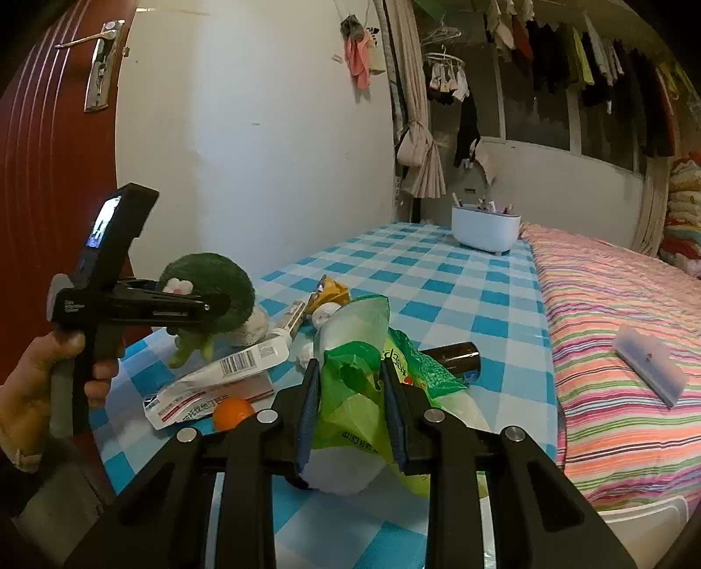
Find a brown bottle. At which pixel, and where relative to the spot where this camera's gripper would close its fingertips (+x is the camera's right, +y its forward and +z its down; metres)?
(456, 355), offset (0.102, 0.115, 0.019)

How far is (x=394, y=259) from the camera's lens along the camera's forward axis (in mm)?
644

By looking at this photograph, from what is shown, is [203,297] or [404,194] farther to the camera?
[404,194]

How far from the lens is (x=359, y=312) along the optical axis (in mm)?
153

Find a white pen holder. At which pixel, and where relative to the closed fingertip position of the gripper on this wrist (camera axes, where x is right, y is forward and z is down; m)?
(486,228), offset (0.369, 0.517, -0.226)

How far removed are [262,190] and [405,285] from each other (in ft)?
1.774

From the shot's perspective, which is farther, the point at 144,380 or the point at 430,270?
the point at 430,270

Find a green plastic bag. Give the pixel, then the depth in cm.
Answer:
(359, 385), 10.9 cm

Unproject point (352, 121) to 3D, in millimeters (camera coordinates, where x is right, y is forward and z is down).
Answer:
(10, 1062, -826)

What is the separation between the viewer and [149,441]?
0.599 feet

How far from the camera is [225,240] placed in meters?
0.680

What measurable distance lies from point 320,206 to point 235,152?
1.471 ft

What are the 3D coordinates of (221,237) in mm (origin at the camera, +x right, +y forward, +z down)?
(-352, 666, -166)

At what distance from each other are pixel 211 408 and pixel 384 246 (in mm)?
638

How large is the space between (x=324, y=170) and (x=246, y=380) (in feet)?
3.130

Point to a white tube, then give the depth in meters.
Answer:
[263,350], 0.230 meters

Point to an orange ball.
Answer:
[232,412]

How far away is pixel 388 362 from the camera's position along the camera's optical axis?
0.111 meters

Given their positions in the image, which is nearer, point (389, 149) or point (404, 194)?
point (389, 149)

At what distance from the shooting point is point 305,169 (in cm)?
88.8

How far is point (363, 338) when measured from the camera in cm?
13.1

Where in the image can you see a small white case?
(649,368)

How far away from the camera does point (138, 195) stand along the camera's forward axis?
5.41 inches
